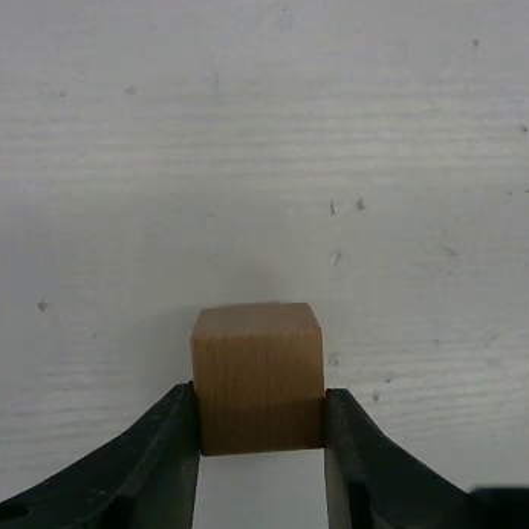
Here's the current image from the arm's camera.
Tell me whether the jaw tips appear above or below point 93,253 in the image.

below

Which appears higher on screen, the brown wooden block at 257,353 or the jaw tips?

the brown wooden block at 257,353

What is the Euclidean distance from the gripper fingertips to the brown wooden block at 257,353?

0.9 in

